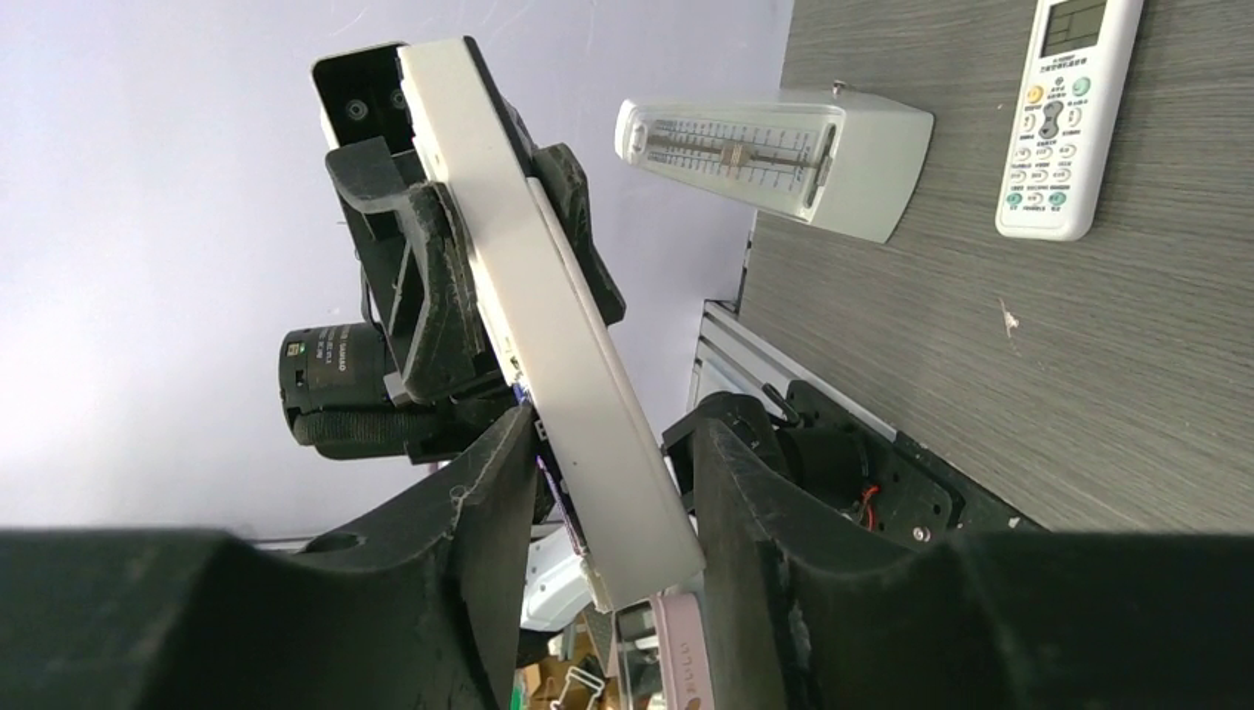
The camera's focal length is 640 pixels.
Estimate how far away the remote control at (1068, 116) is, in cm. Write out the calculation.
Physical size ≈ 4.7 cm
Opposite edges: (1017, 106), (1112, 126)
Size in the image = √((1112 - 1017)² + (126 - 106)²) = 97 px
Distance = focal length × physical size / size in the image = 640 × 4.7 / 97 = 31.0 cm
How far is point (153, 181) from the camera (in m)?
0.558
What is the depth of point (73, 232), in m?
0.556
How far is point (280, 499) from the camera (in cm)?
69.7
